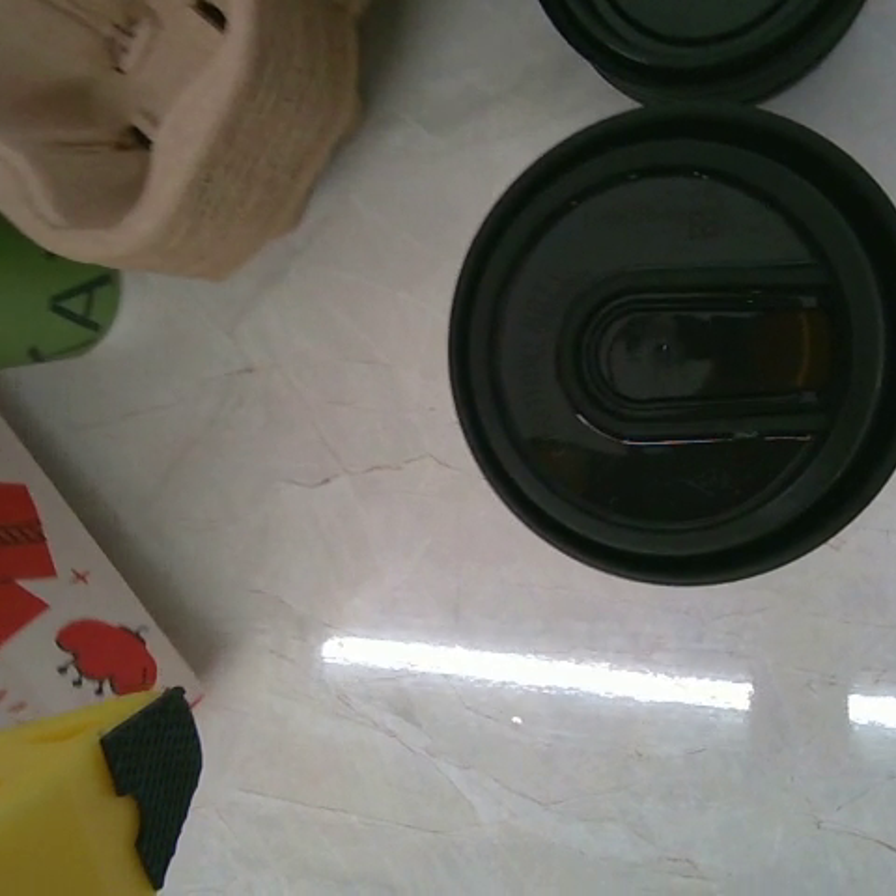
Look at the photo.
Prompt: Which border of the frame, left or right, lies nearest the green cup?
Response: left

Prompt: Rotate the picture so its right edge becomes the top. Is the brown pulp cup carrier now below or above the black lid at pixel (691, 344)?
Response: below

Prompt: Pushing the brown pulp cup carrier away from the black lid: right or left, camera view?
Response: left

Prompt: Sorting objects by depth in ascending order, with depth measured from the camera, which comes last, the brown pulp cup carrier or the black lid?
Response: the brown pulp cup carrier

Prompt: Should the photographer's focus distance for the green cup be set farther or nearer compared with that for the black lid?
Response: farther

